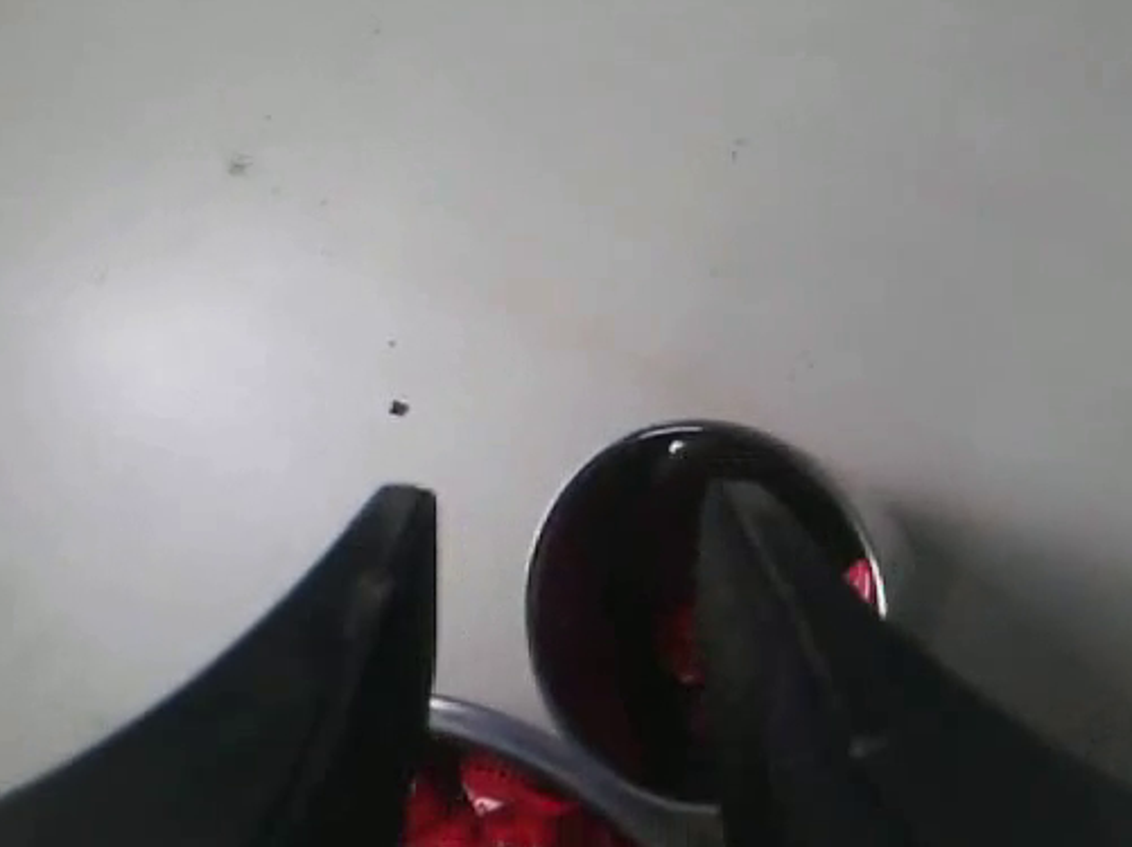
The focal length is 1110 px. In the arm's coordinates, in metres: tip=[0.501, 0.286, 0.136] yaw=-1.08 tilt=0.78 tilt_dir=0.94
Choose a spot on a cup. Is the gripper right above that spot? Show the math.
Cup: pixel (613, 563)
Where the gripper would land: (831, 613)
Offset right in the picture ≈ -0.034 m
Offset up in the picture ≈ 0.008 m
Picture right, in the arm's axes = (cos(yaw), sin(yaw)) = (cos(-1.08), sin(-1.08)) = (0.471, -0.882)
Picture up, in the arm's axes = (-sin(yaw), cos(yaw)) = (0.882, 0.471)
Move = offset right × picture right + offset up × picture up = -0.034 × (0.471, -0.882) + 0.008 × (0.882, 0.471) = (-0.009, 0.034) m
New position = tip + move = (0.501, 0.286) + (-0.009, 0.034) = (0.492, 0.320) m
Length of the move = √((-0.009)² + 0.034²) = 0.035 m
Lined up (within 0.02 m)? 0.035 ≥ 0.02, so no
